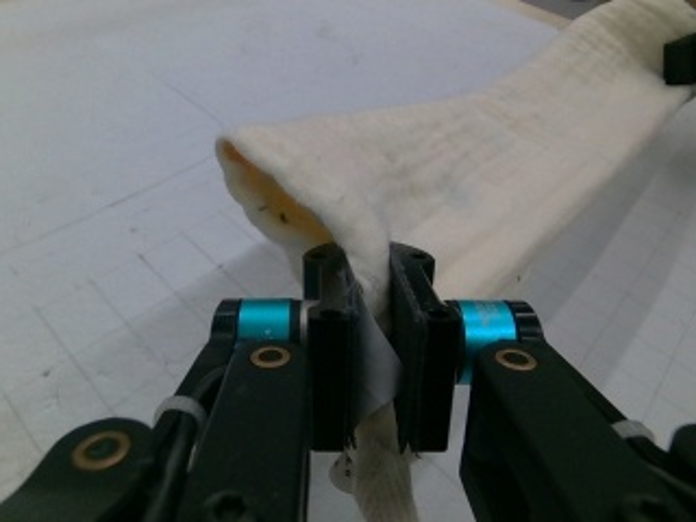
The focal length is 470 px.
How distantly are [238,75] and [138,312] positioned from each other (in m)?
0.18

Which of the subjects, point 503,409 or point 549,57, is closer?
point 503,409

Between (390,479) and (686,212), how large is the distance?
0.24 meters

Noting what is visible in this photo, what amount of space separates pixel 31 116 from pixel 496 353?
0.25 metres

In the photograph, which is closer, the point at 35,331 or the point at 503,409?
the point at 503,409

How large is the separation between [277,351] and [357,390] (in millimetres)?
24

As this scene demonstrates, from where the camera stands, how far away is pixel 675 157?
29.3cm

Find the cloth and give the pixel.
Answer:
[464, 172]

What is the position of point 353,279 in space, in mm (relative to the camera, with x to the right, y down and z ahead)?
(1, 4, 96)

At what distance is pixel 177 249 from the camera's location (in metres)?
0.18

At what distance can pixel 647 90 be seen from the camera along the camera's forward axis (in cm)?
25.6

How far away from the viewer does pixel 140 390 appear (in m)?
0.14

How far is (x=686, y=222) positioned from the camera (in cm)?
24.8

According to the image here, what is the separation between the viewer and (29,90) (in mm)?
241

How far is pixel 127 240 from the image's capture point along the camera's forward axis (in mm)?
181

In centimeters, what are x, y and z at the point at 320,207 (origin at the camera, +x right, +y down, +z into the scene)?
(-0.6, -1.2, 11.0)

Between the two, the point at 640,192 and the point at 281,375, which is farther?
the point at 640,192

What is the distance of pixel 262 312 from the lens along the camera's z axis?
85 millimetres
